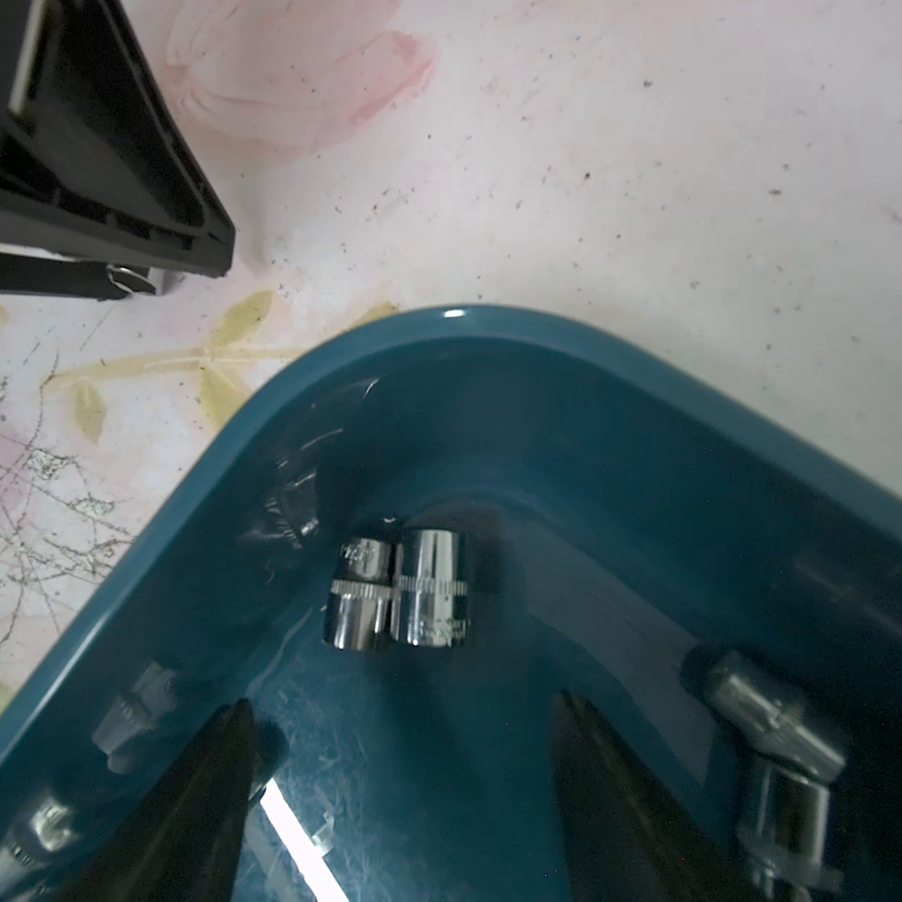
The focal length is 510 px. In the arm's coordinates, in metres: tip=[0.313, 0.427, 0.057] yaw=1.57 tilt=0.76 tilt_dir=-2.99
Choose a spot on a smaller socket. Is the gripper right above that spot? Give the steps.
Smaller socket: at (361, 593)
Going straight down, the gripper lands at: (419, 695)
Offset right in the picture ≈ -0.012 m
Offset up in the picture ≈ 0.024 m
Picture right, in the arm's axes = (cos(yaw), sin(yaw)) = (cos(1.57), sin(1.57)) = (0.001, 1.000)
Picture up, in the arm's axes = (-sin(yaw), cos(yaw)) = (-1.000, 0.001)
Move = offset right × picture right + offset up × picture up = -0.012 × (0.001, 1.000) + 0.024 × (-1.000, 0.001) = (-0.024, -0.012) m
Goal = tip + move = (0.313, 0.427) + (-0.024, -0.012) = (0.289, 0.415) m
Length of the move = √((-0.024)² + (-0.012)²) = 0.027 m
Lined up (within 0.02 m)? 0.027 ≥ 0.02, so no
